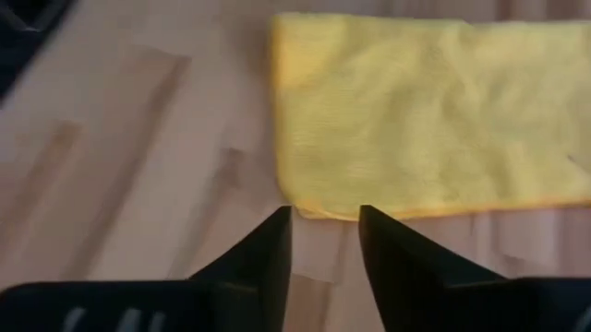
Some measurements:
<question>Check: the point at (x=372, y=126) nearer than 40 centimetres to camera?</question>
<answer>Yes.</answer>
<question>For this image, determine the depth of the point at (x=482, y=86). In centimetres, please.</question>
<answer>22.3 centimetres.</answer>
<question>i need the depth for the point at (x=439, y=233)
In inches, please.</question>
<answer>Approximately 7.1 inches.</answer>
